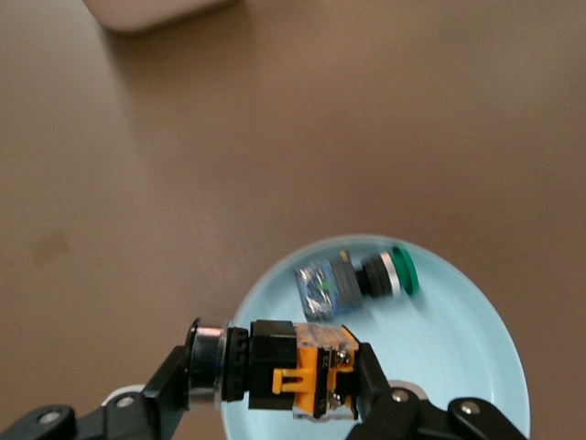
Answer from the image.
Q: For my depth test, please say which of the blue plate near 458,368 and the point at 396,203 is the farther object. Reply in plain English.
A: The point at 396,203 lies farther out.
Q: Is the point at 320,264 more in the foreground than the point at 278,81?
A: yep
Q: Estimate the camera's range to the green-capped switch near 356,283. Answer in millimeters. Roughly is fine. Reply in plain English.
A: 231 mm, roughly.
Q: quick q: the point at 431,302 farther from cam than the point at 559,133?
A: nope
Q: Which is farther away in this picture, the point at 147,349 or the point at 99,203? Reply in plain English.
A: I'd go with the point at 99,203.
Q: Measure the straight-line distance from the blue plate near 458,368 to the green-capped switch near 356,283. Answer in millimeters. Roughly is fine. Reply in plain English.
A: I get 85 mm.
